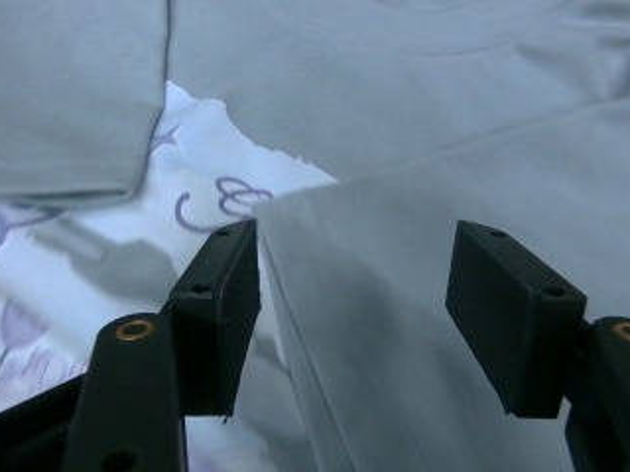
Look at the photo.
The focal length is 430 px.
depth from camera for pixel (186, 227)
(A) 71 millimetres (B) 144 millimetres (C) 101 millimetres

(B) 144 millimetres

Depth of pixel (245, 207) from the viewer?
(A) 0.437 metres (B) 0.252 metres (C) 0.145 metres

(C) 0.145 metres

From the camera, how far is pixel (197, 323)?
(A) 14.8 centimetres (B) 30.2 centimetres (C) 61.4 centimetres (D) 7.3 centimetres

(D) 7.3 centimetres

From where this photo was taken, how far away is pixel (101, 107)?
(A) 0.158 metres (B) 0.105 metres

(A) 0.158 metres

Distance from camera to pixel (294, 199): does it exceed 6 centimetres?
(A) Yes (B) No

(A) Yes

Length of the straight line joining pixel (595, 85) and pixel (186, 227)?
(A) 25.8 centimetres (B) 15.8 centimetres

(B) 15.8 centimetres

